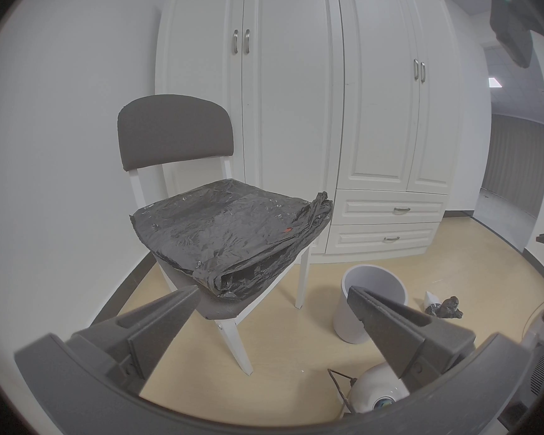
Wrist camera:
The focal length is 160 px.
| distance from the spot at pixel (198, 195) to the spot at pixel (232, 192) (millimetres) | 106 |
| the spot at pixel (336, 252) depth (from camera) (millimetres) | 854 |
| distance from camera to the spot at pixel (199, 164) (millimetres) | 644 |
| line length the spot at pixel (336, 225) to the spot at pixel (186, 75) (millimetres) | 962 |
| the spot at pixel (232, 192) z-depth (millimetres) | 499 |
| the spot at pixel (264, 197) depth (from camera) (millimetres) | 464 |
